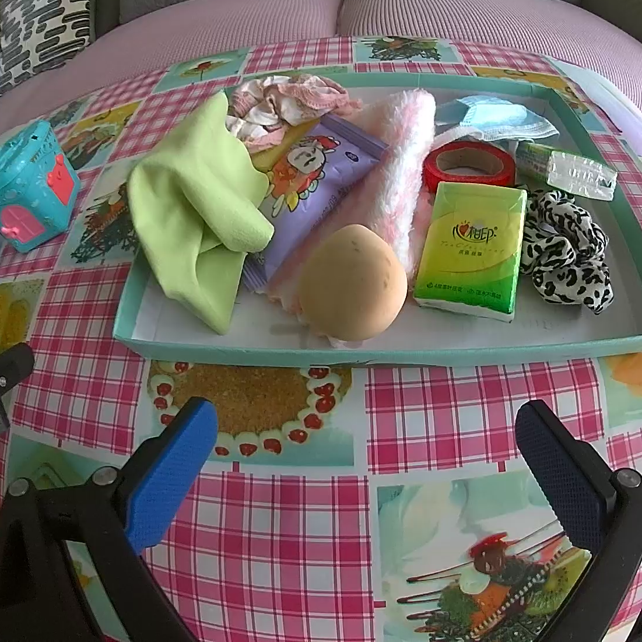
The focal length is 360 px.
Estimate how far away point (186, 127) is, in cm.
15.6
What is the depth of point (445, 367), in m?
0.167
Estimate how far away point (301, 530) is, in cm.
13.7
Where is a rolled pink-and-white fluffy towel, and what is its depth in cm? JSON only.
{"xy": [404, 147], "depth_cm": 17.8}
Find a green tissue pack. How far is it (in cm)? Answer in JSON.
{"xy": [474, 252], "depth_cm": 16.9}
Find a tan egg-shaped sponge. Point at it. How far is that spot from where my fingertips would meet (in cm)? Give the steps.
Where the fingertips would meet: at (365, 394), depth: about 12.9 cm
Tan egg-shaped sponge: at (354, 284), depth: about 15.8 cm
Ahead = object depth - fingertip depth = 15.8 - 12.9 = 2.9 cm
Right of the fingertips: about -0.4 cm
Down from the fingertips: about -4.2 cm
Straight-line distance = sqrt(ahead^2 + right^2 + down^2) = sqrt(2.9^2 + (-0.4)^2 + (-4.2)^2) = 5.1 cm
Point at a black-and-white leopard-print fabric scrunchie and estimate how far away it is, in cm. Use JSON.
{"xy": [567, 252], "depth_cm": 16.4}
